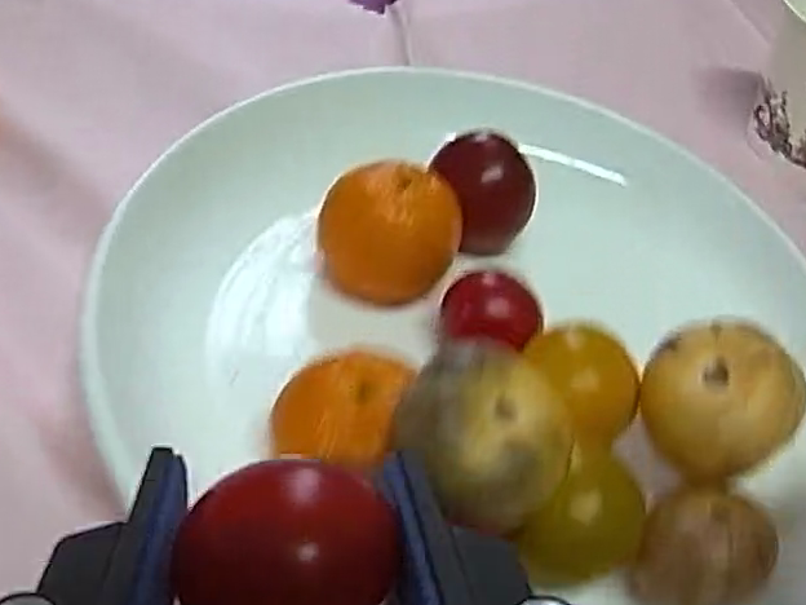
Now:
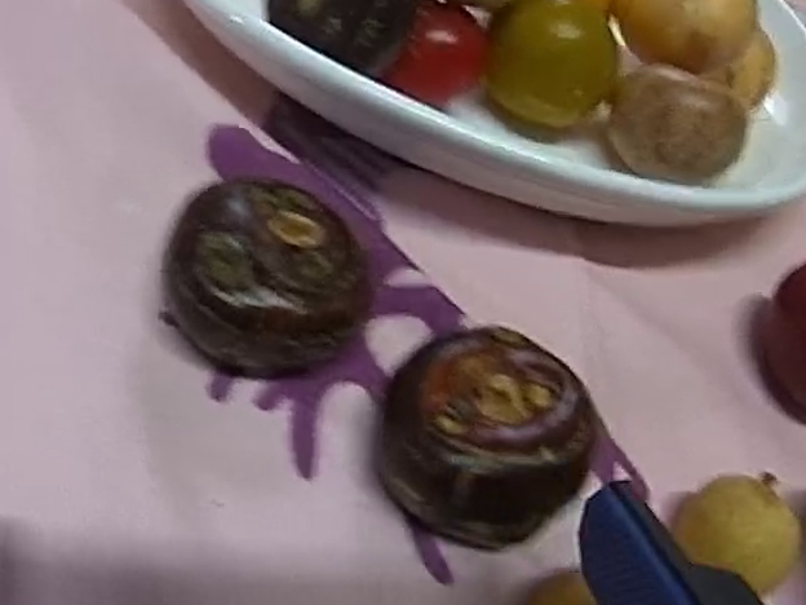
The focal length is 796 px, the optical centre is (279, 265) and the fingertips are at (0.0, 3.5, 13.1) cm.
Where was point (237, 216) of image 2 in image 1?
out of view
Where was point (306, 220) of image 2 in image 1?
out of view
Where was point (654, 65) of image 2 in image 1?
[685, 491]
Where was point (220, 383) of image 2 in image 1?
out of view
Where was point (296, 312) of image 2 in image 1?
out of view
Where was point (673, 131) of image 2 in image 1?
[704, 590]
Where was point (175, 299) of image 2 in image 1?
out of view
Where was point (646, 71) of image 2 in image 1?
[676, 507]
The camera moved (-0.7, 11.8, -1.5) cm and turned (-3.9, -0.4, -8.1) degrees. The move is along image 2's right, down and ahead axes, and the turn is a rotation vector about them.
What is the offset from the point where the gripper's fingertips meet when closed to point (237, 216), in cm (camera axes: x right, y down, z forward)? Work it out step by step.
Match in image 1: out of view, so can't triangulate
Depth by eye ≈ 15.3 cm
Right of the camera = (x − centre x) × depth / focal length = (237 − 279) × 15.3 / 796 = -0.8 cm
Down from the camera = (y − centre y) × depth / focal length = (216 − 265) × 15.3 / 796 = -0.9 cm
From the fingertips = (right, down, depth) − fingertips = (-0.8, -0.9, 15.3) − (0.0, 3.5, 13.1) = (-0.8, -4.4, 2.2) cm
If I closed now, would that point be between the fingertips? no
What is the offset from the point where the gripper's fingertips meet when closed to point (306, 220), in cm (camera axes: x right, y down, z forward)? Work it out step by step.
Match in image 1: out of view, so can't triangulate
Depth by eye ≈ 15.8 cm
Right of the camera = (x − centre x) × depth / focal length = (306 − 279) × 15.8 / 796 = 0.5 cm
Down from the camera = (y − centre y) × depth / focal length = (220 − 265) × 15.8 / 796 = -0.9 cm
From the fingertips = (right, down, depth) − fingertips = (0.5, -0.9, 15.8) − (0.0, 3.5, 13.1) = (0.5, -4.4, 2.7) cm
If I closed now, would that point be between the fingertips? no
